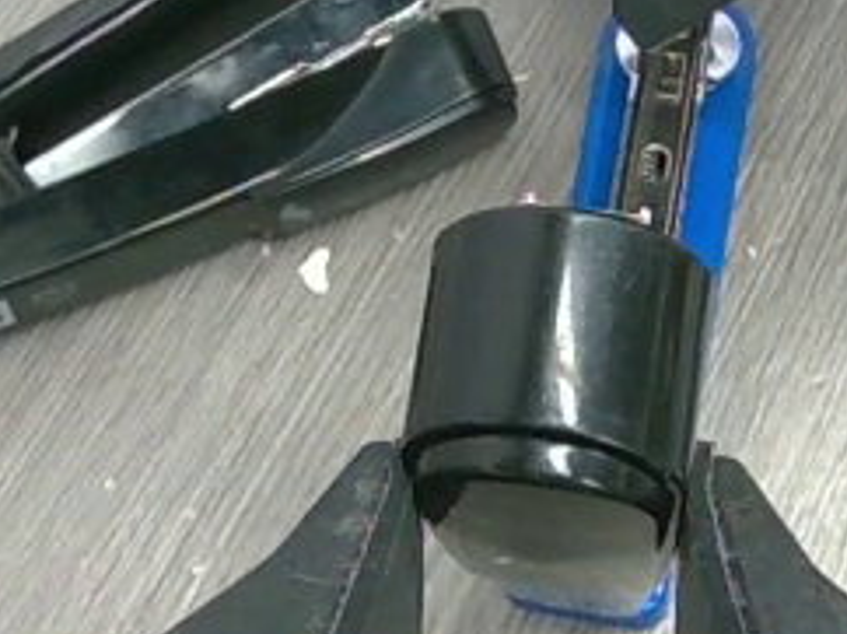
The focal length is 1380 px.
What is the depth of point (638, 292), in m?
0.132
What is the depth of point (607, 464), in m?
0.126
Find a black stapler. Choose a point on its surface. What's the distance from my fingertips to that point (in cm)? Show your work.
Where the fingertips would meet: pixel (535, 484), depth ≈ 14.9 cm
Black stapler: pixel (264, 78), depth ≈ 29.6 cm
Ahead = object depth - fingertip depth = 29.6 - 14.9 = 14.7 cm
Right of the fingertips ≈ -6.1 cm
Down from the fingertips ≈ -7.1 cm
Distance = √(ahead² + right² + down²) = √(14.7² + (-6.1)² + (-7.1)²) = 17.4 cm
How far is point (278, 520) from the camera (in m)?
0.281
